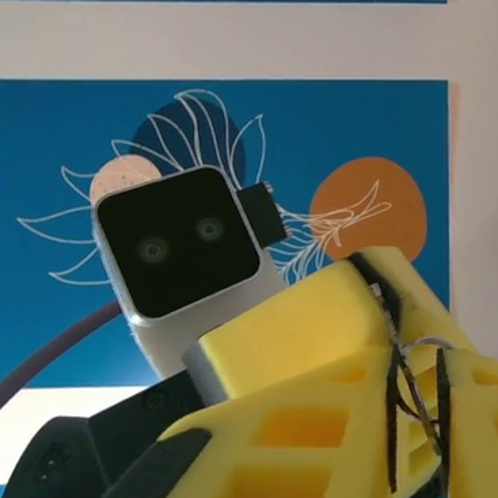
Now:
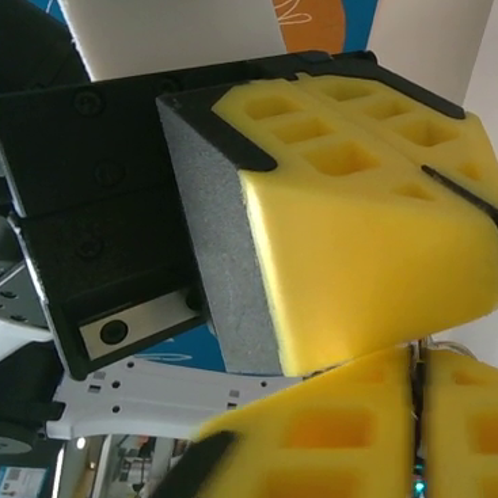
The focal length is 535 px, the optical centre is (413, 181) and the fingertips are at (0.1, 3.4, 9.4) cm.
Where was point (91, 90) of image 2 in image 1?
[156, 390]
